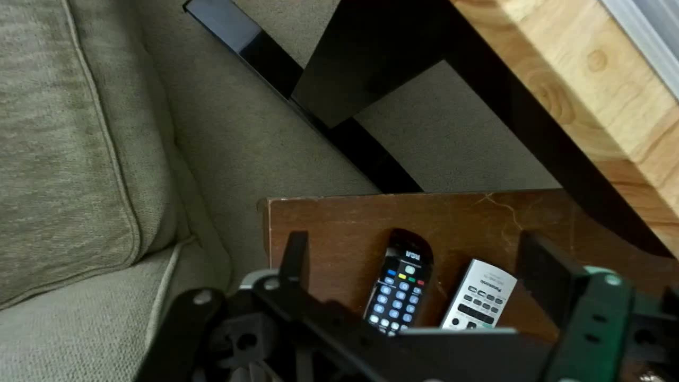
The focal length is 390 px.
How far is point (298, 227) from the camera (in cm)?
34.9
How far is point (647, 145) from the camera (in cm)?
24.6
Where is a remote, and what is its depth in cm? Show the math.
Position in the image: (397, 293)
Opposite edges: (379, 276), (423, 291)
Span in pixels = √((423 - 379)² + (291 - 276)²) = 46 px
True span ≈ 4.3 cm
Depth = focal length · true span / span in pixels = 390 · 4.3 / 46 = 36.5 cm
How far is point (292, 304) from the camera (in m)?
0.104
